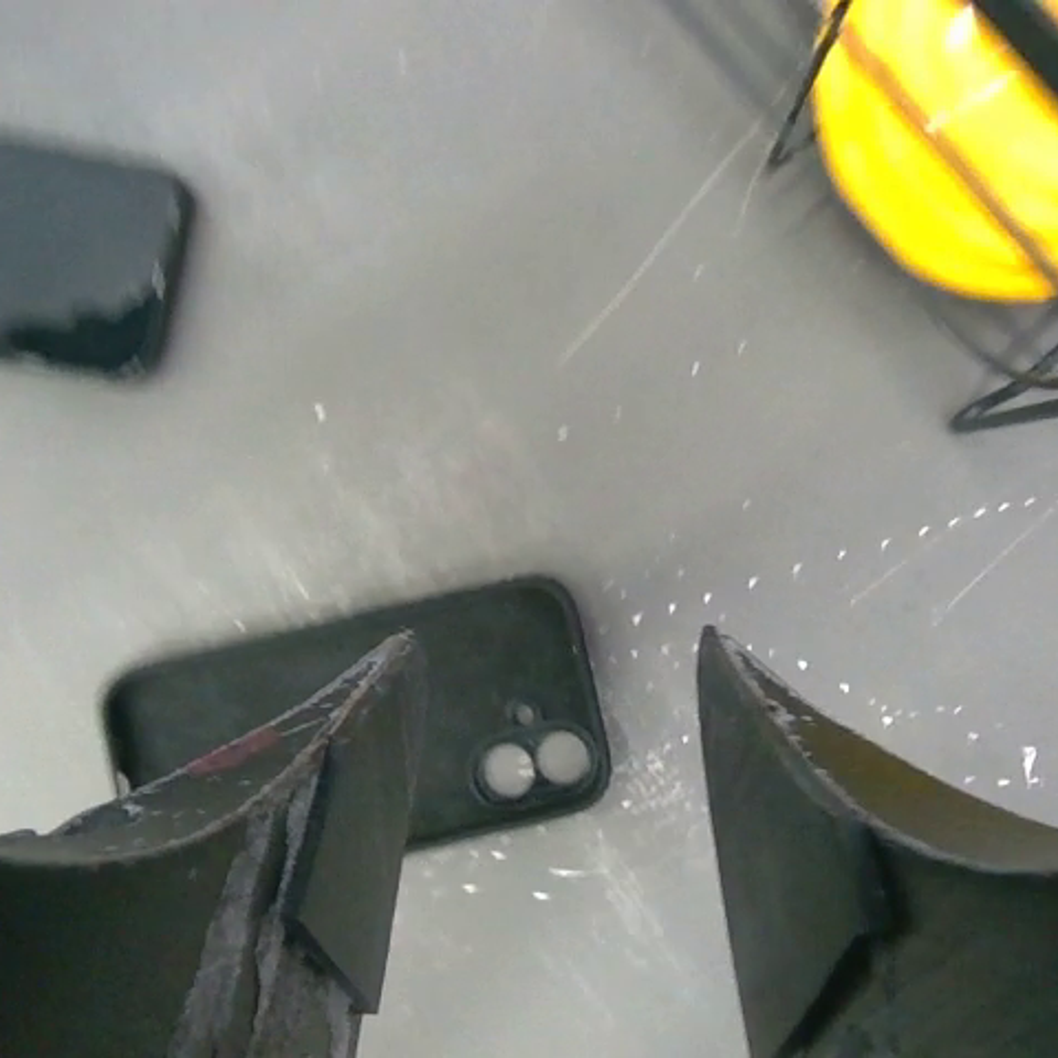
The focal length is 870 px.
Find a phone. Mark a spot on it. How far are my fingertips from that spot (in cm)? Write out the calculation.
Where the fingertips would meet: pixel (562, 654), depth: about 14.9 cm
Phone: pixel (23, 252), depth: about 26.9 cm
Forward = object depth - fingertip depth = 26.9 - 14.9 = 12.0 cm
Right of the fingertips: about -17.3 cm
Down from the fingertips: about -11.0 cm
Total distance = sqrt(forward^2 + right^2 + down^2) = sqrt(12.0^2 + (-17.3)^2 + (-11.0)^2) = 23.8 cm
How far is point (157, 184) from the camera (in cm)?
27.1
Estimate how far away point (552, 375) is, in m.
0.280
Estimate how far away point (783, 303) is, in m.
0.282
